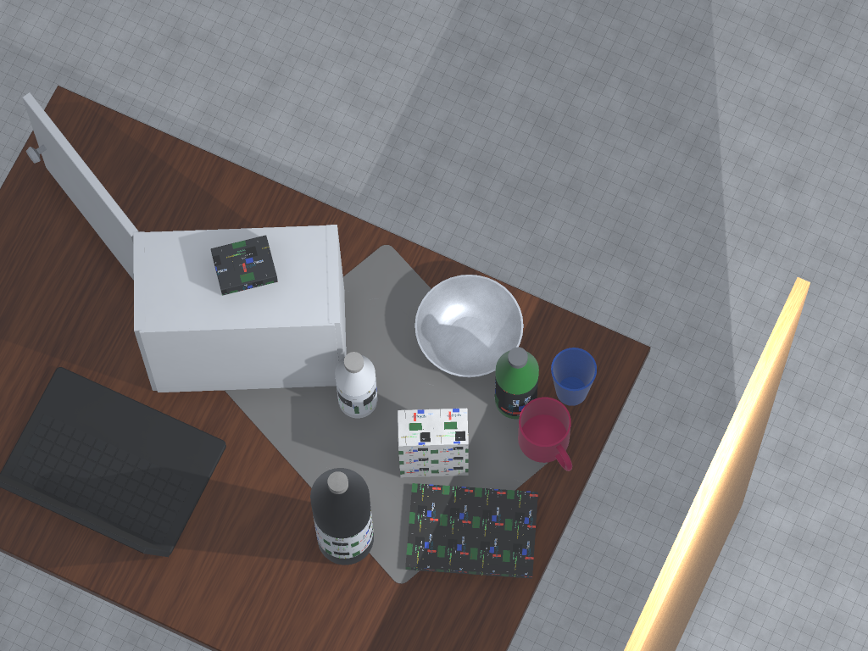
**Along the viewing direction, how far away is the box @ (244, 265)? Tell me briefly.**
4.62 m.

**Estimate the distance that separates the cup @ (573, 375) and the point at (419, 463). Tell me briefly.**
Just about 0.30 m.

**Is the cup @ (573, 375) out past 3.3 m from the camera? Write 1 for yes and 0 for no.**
1

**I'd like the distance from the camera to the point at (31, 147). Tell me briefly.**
About 5.04 m from the camera.

